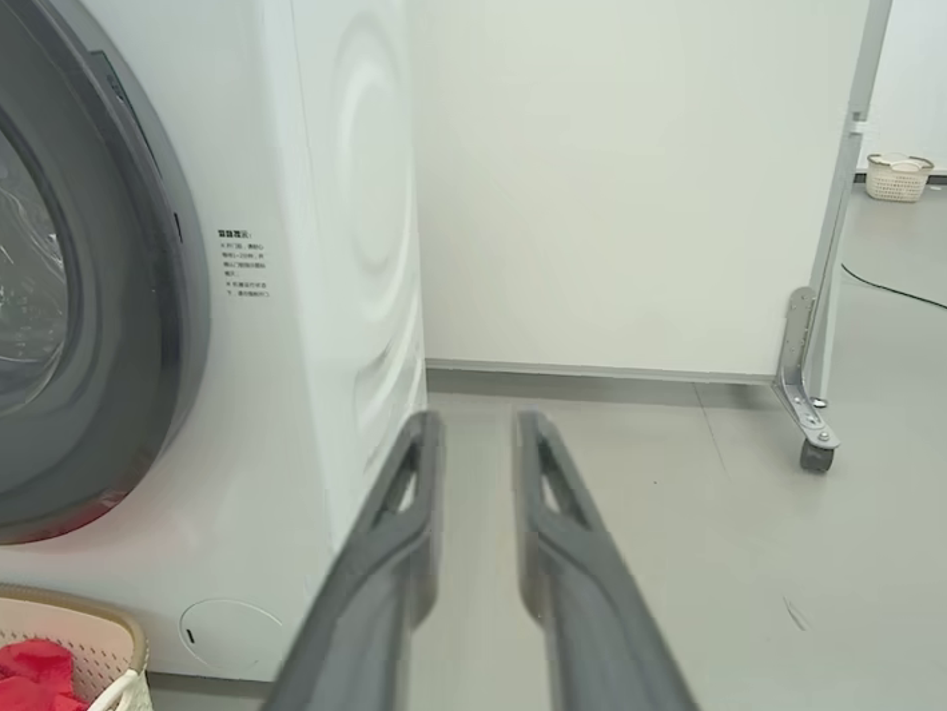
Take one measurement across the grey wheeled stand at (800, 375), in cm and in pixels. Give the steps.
Physical size ≈ 25.7 cm
Endpoints: (789, 303), (816, 472)
Size in the image = √((816 - 789)² + (472 - 303)²) = 171 px
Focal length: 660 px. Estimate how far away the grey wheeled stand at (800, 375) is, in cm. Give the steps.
Depth = focal length × physical size / size in the image = 660 × 25.7 / 171 = 99.2 cm
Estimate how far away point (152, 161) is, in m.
0.386
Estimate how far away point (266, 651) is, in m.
0.604
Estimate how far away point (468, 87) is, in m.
0.926
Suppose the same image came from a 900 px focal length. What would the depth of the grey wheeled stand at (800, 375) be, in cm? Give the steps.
Depth = focal length × physical size / size in the image = 900 × 25.7 / 171 = 135.3 cm
